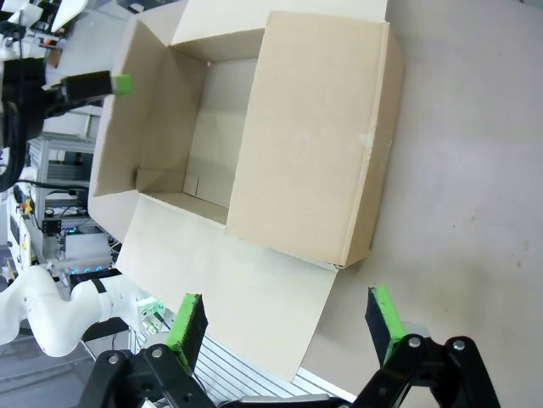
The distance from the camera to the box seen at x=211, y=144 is 485 mm.
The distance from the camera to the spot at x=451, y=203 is 307 mm.
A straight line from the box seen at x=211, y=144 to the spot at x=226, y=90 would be 91 mm long.
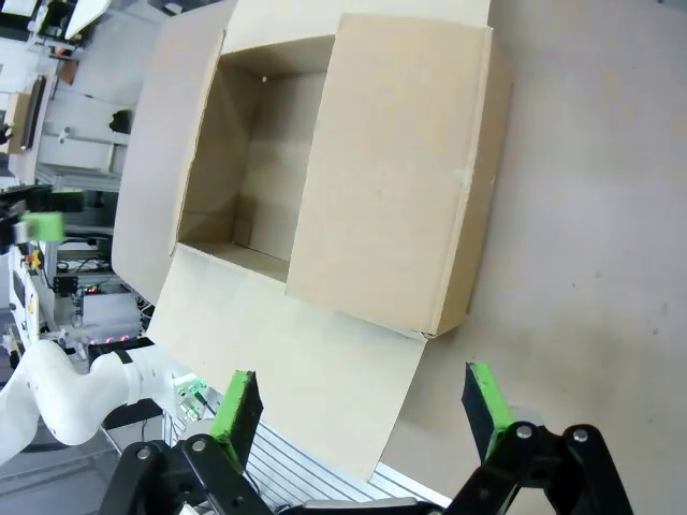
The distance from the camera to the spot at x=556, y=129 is 307 mm.
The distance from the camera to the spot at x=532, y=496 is 316 mm.
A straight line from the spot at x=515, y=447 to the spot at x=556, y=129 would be 321 mm long.
